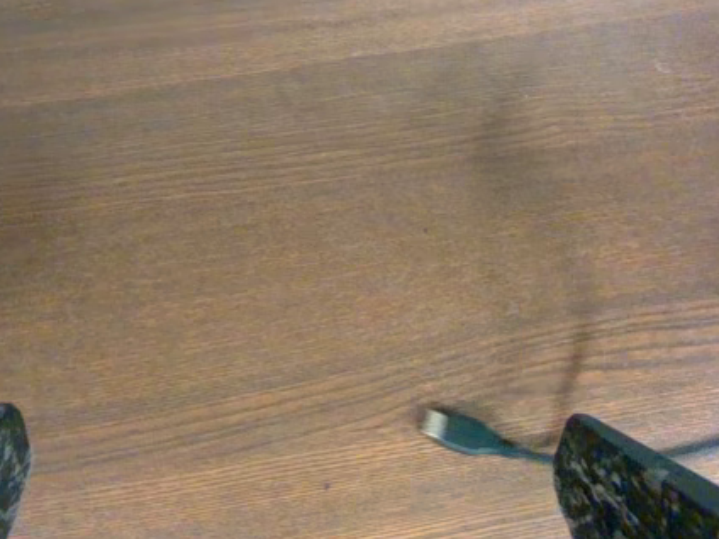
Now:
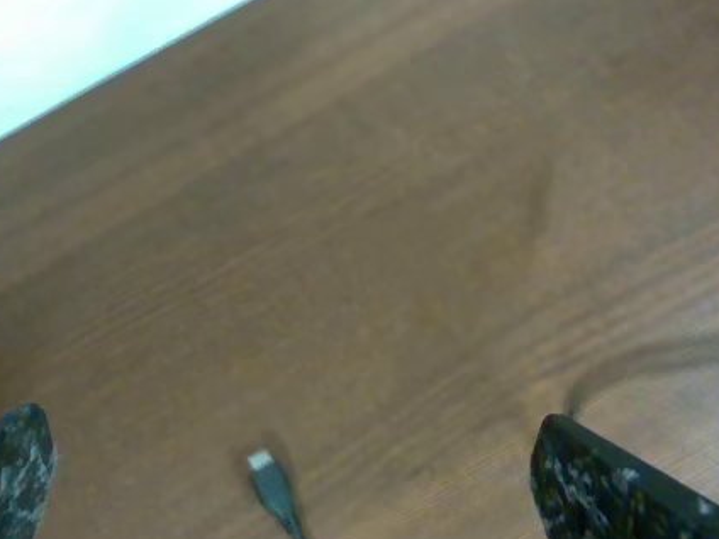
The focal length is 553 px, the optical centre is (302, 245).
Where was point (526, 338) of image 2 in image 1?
[591, 326]
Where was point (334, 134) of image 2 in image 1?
[460, 73]
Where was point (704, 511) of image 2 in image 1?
on the gripper
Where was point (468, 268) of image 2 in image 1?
[555, 243]
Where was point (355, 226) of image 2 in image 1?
[454, 164]
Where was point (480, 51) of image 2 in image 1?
[629, 49]
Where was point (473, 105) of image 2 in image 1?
[607, 96]
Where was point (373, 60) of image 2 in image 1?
[521, 18]
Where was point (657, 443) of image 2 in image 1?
[688, 466]
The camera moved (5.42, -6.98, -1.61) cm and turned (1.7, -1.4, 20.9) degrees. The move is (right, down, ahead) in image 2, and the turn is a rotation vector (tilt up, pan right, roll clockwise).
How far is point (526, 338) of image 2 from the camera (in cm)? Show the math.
Match in image 1: (591, 326)
Lens distortion: small
Without the rotation = (591, 326) rotated by (-1.7, 1.4, -20.9) degrees = (622, 231)
Disparity in y = 231 - 338 = -107 px
Pixels from centre = 231 - 245 = -14 px
Depth = (focal length * move down - pixels from centre * move ahead) / disparity = (553 * (-6.98) - (-14) * (-1.61)) / (-107) = (-3859.94 - 22.54) / (-107) = -3882.48 / (-107) = 36.3 cm
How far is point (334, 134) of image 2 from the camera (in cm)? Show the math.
Match in image 1: (460, 73)
Lens distortion: small
Without the rotation = (460, 73) rotated by (-1.7, 1.4, -20.9) degrees = (404, 42)
Disparity in y = 42 - 134 = -92 px
Pixels from centre = 42 - 245 = -203 px
Depth = (focal length * move down - pixels from centre * move ahead) / disparity = (553 * (-6.98) - (-203) * (-1.61)) / (-92) = (-3859.94 - 326.83) / (-92) = -4186.77 / (-92) = 45.5 cm
